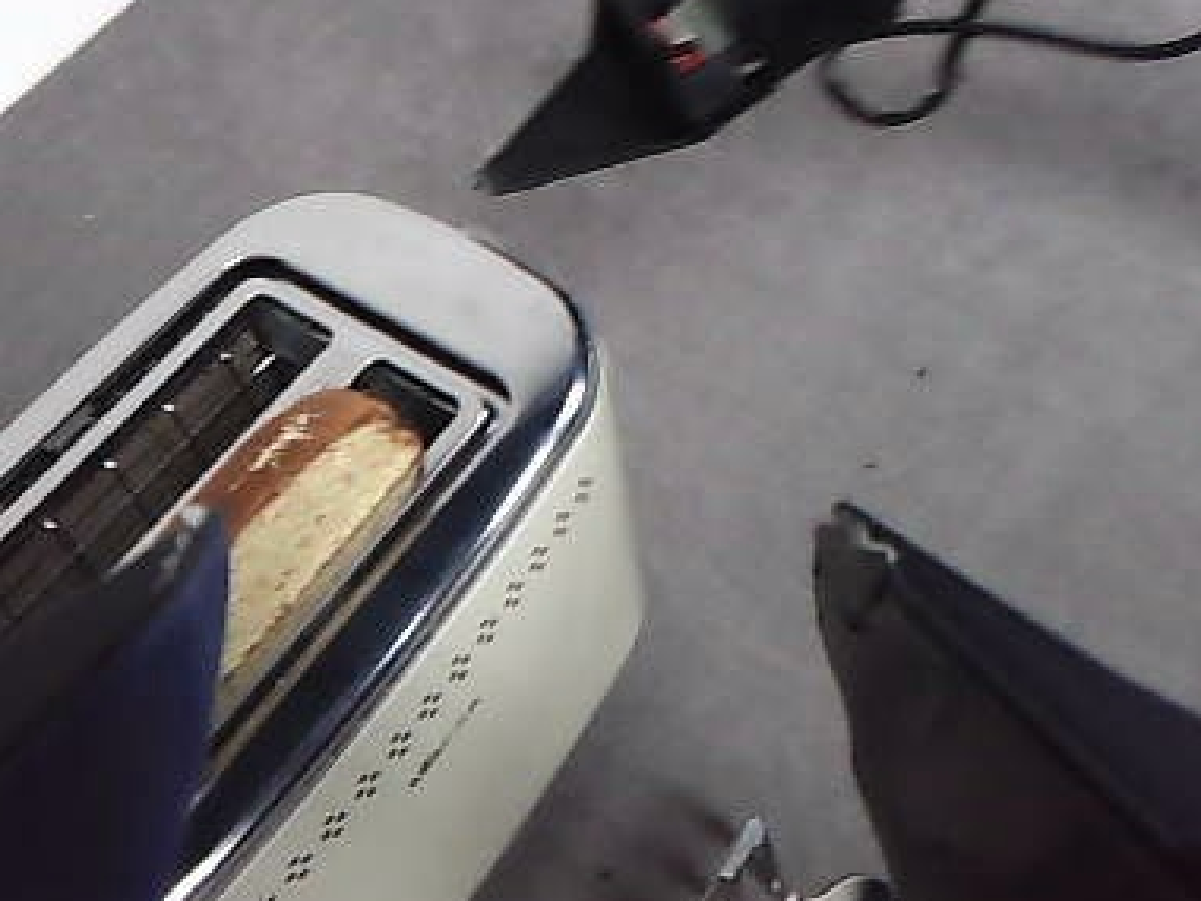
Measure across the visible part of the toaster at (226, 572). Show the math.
Physical size ≈ 21.9 cm
Endpoints: (6, 425), (544, 786)
Apparent size = sqrt((544 - 6)^2 + (786 - 425)^2) = 648 px
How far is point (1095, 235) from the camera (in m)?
0.67
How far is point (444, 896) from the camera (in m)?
0.47
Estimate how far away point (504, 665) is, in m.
0.44
